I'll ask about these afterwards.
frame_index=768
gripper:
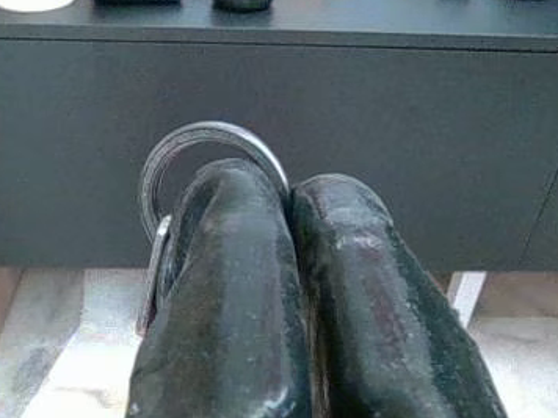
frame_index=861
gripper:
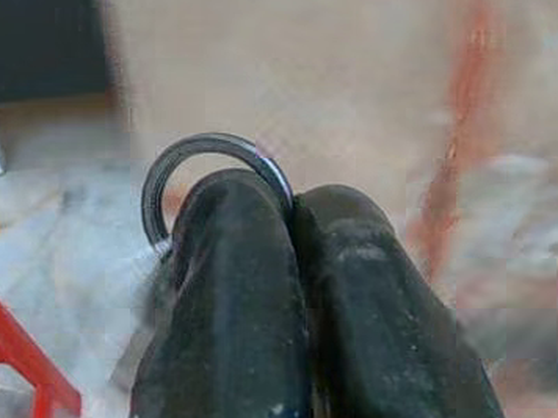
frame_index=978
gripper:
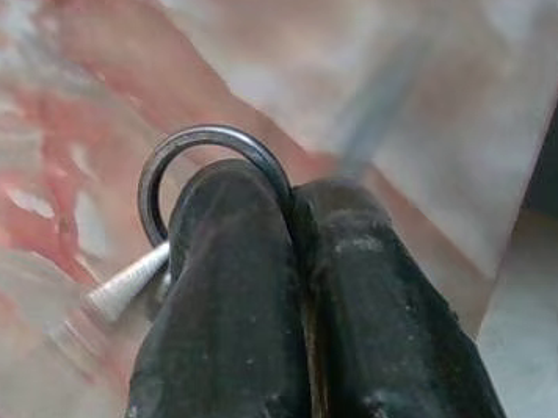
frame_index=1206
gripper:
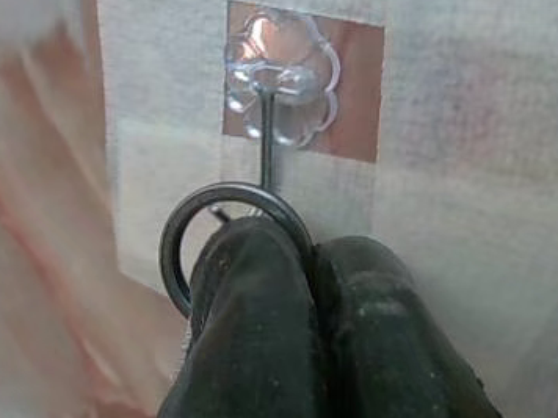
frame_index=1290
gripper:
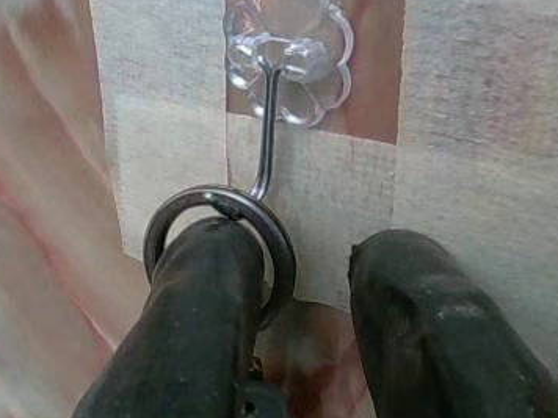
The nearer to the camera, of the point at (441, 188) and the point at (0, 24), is the point at (441, 188).
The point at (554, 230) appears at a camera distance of 89 mm.
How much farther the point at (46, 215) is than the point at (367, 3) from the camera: 76 mm.
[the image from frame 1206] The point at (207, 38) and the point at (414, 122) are 42 mm apart.
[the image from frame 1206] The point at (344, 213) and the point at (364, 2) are 36 mm apart.
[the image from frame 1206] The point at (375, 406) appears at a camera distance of 63 mm.
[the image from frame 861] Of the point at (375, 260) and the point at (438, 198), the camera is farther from the point at (438, 198).
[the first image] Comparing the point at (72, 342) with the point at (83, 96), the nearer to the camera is the point at (83, 96).
